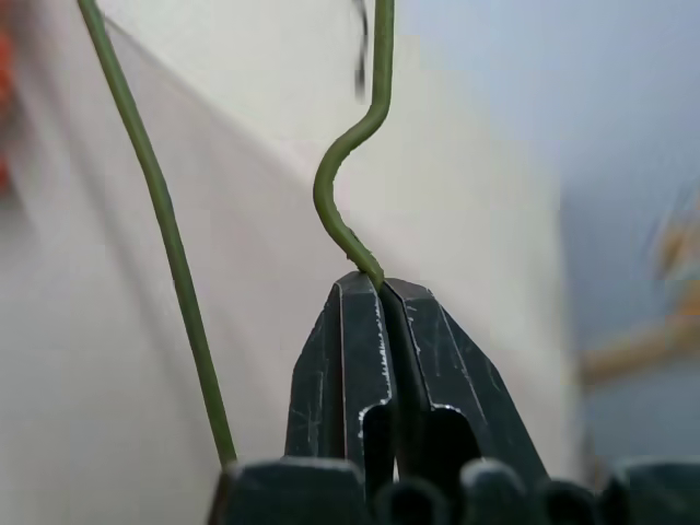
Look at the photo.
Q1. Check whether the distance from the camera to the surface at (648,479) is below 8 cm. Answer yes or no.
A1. yes

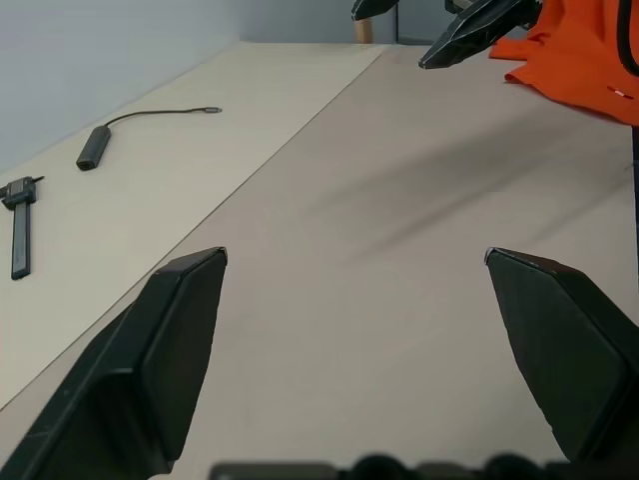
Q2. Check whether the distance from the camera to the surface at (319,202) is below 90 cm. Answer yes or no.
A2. yes

